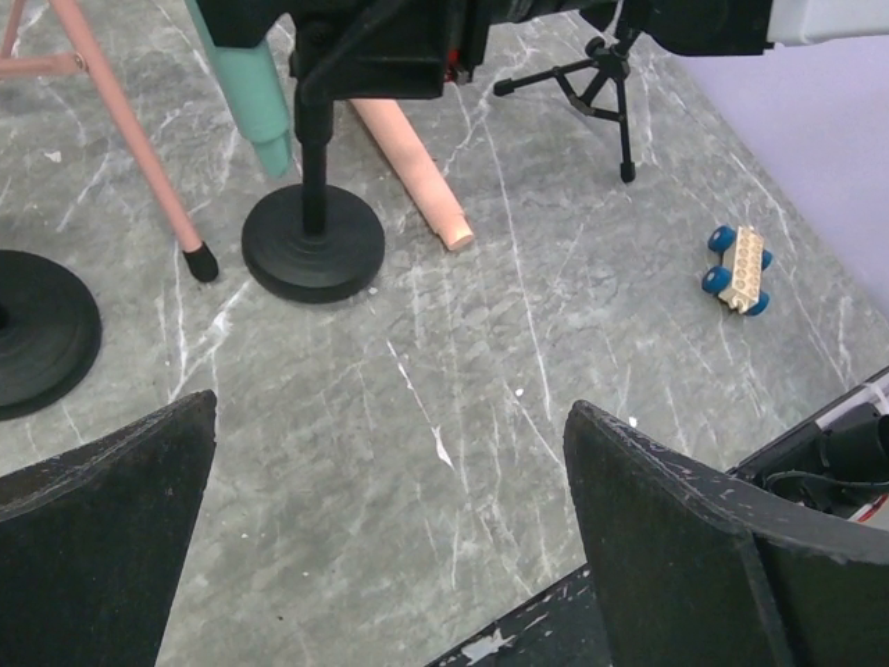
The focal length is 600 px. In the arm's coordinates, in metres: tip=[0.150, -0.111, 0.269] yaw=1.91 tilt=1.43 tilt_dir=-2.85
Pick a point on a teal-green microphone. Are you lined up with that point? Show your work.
Teal-green microphone: at (241, 68)
Going straight down, the gripper lands at: (258, 572)
Offset right in the image: about -0.062 m
Offset up in the image: about 0.219 m
Image right, in the arm's axes = (cos(yaw), sin(yaw)) = (cos(1.91), sin(1.91)) = (-0.333, 0.943)
Image up, in the arm's axes = (-sin(yaw), cos(yaw)) = (-0.943, -0.333)
Move = offset right * image right + offset up * image up = -0.062 * (-0.333, 0.943) + 0.219 * (-0.943, -0.333) = (-0.186, -0.131) m
Target = tip + move = (0.150, -0.111) + (-0.186, -0.131) = (-0.036, -0.242) m
Distance to move = sqrt((-0.186)^2 + (-0.131)^2) = 0.228 m
Lined up (within 0.02 m)? 0.228 >= 0.02, so no
